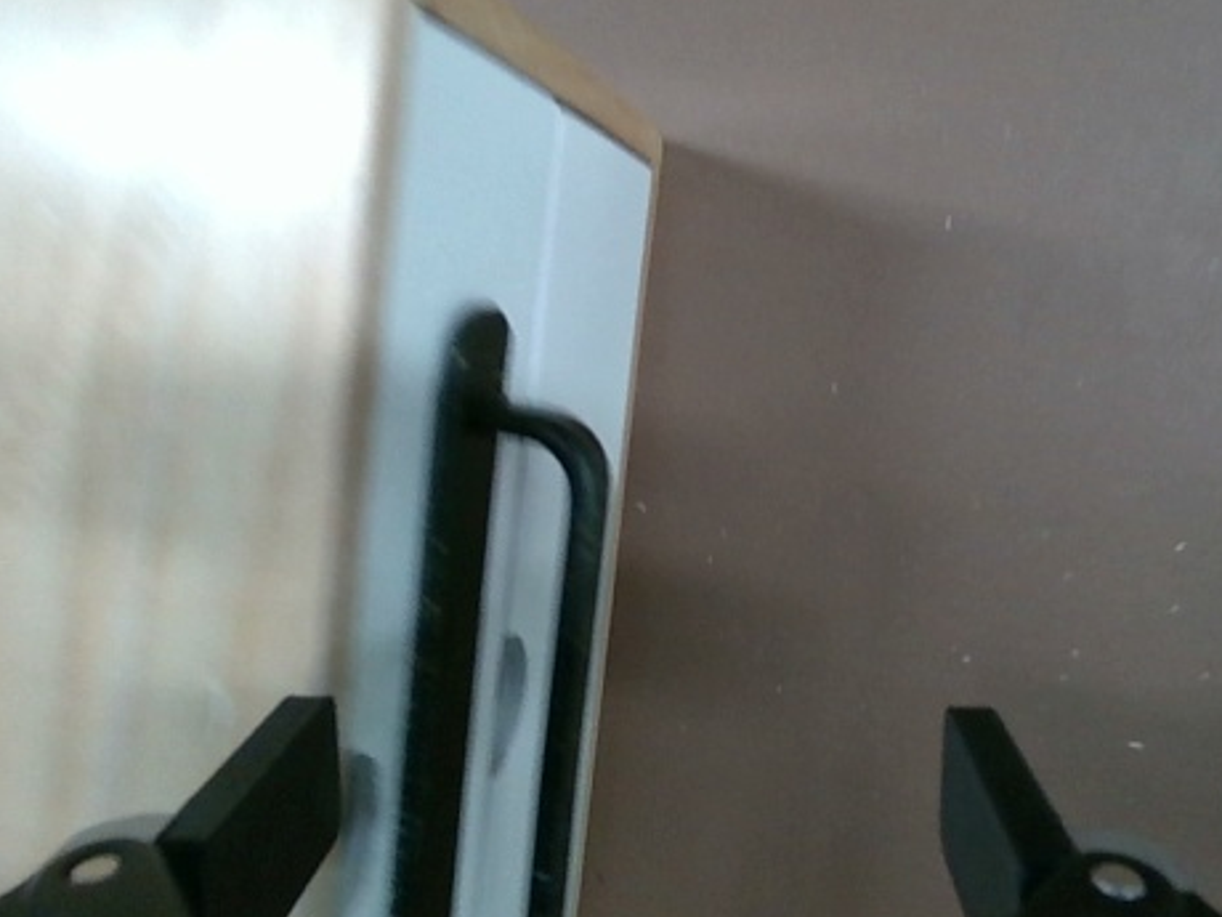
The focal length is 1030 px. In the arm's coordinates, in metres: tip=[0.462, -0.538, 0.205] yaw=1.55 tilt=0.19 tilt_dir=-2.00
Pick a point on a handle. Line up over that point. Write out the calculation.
Handle: at (476, 410)
Spot straight below the gripper: (783, 536)
Error right in the picture ≈ -0.045 m
Error up in the picture ≈ 0.055 m
Picture right, in the arm's axes = (cos(yaw), sin(yaw)) = (cos(1.55), sin(1.55)) = (0.021, 1.000)
Picture up, in the arm's axes = (-sin(yaw), cos(yaw)) = (-1.000, 0.021)
Move = error right × picture right + error up × picture up = -0.045 × (0.021, 1.000) + 0.055 × (-1.000, 0.021) = (-0.056, -0.044) m
New position = tip + move = (0.462, -0.538) + (-0.056, -0.044) = (0.406, -0.582) m
Length of the move = √((-0.056)² + (-0.044)²) = 0.071 m
Lined up to begin with (within 0.02 m)? 0.071 ≥ 0.02, so no
